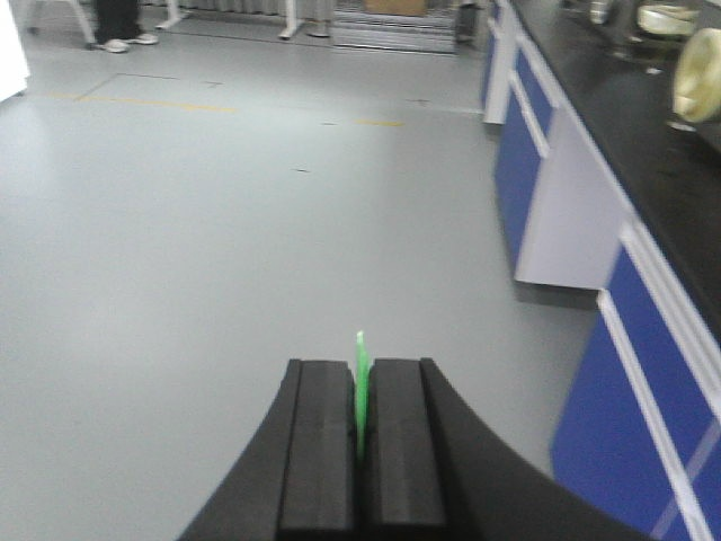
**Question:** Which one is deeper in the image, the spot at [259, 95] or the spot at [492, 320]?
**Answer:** The spot at [259, 95].

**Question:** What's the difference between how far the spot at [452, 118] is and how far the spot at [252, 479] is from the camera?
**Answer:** 10.2 feet.

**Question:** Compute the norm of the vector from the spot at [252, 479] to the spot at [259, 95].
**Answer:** 11.5 feet.

